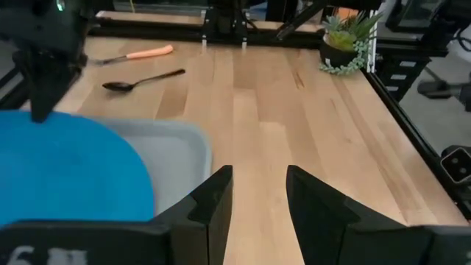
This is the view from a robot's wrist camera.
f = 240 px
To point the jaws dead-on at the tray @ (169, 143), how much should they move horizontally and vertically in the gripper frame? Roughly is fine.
left by 12 cm, then down by 9 cm

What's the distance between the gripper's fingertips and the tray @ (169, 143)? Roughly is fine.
31 cm

